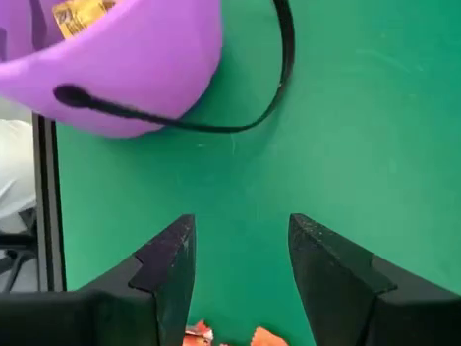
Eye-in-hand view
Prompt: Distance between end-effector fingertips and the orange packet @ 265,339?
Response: Around 12.9 centimetres.

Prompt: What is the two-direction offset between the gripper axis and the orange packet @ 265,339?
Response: 2.3 centimetres right, 11.4 centimetres down.

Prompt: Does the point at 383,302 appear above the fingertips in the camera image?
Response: No.

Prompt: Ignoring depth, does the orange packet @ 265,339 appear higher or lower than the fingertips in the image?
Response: Lower.

